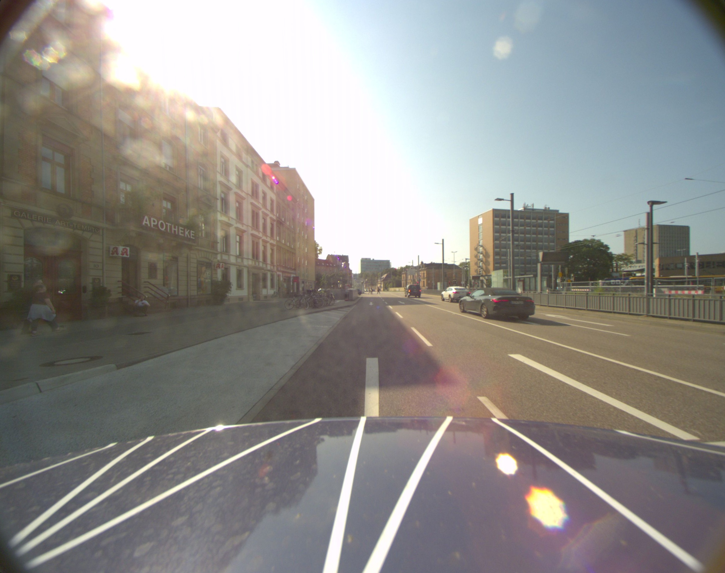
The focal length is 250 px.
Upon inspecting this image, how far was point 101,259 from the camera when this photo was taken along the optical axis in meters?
12.4

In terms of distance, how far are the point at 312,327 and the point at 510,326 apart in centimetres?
788

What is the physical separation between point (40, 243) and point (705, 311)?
81.0 feet

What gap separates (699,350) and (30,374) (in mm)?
14483

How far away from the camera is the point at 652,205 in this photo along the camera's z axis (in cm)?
1012

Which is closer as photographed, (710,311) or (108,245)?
(710,311)

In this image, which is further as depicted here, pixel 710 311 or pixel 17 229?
pixel 17 229

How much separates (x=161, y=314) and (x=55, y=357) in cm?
933

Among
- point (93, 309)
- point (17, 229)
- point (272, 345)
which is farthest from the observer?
point (93, 309)

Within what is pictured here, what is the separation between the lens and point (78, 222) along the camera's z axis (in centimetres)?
1130

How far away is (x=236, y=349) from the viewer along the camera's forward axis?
22.1 feet

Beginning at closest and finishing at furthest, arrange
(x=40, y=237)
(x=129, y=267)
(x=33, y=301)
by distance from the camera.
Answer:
(x=33, y=301), (x=40, y=237), (x=129, y=267)

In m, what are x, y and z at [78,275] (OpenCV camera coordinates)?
(-13.13, -0.65, 11.70)

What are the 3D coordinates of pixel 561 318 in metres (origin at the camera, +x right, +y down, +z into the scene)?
(9.60, 1.44, 12.39)

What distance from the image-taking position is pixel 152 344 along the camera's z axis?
7175mm

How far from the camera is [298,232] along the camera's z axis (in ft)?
152

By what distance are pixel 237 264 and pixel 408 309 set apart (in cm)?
1740

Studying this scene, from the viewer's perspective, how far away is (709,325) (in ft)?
28.5

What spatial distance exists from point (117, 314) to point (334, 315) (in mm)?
11255

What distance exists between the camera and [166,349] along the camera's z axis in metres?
6.50

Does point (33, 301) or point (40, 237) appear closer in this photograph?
point (33, 301)

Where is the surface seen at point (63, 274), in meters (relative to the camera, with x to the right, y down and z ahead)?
(-13.53, -0.65, 11.48)

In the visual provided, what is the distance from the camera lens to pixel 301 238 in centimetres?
4845
